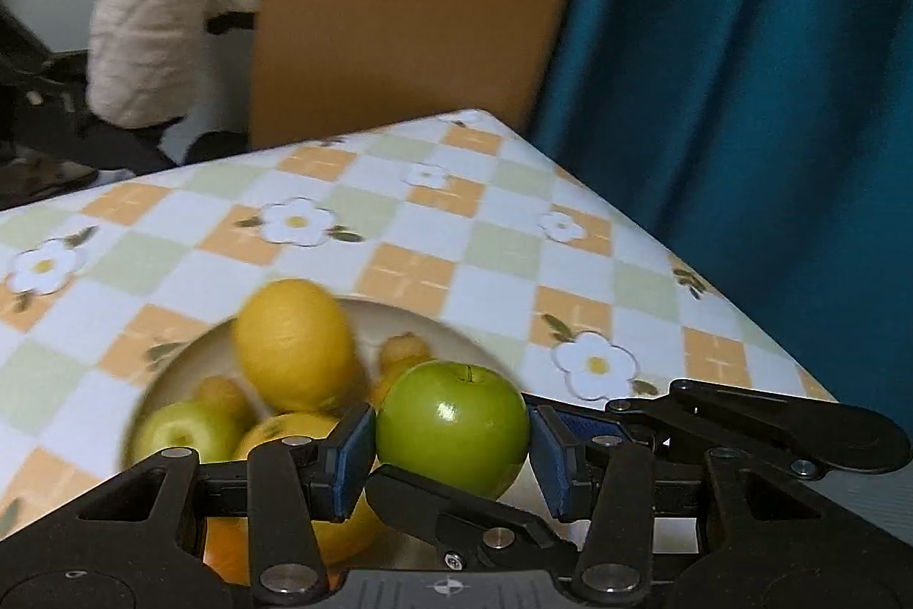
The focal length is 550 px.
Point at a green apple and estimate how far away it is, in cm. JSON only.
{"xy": [452, 421], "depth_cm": 13.4}
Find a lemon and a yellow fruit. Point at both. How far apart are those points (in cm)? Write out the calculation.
Lemon: at (338, 541), depth ≈ 17.2 cm
Yellow fruit: at (293, 336), depth ≈ 22.3 cm
Gap in the image plane ≈ 7.2 cm
Depth gap = 22.3 - 17.2 = 5.1 cm
Straight-line distance = √(gap in the image plane² + depth gap²) = √(7.2² + 5.1²) = 8.8 cm
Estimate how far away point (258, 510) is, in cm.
7.6
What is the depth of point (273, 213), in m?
0.364
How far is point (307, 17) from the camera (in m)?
0.491
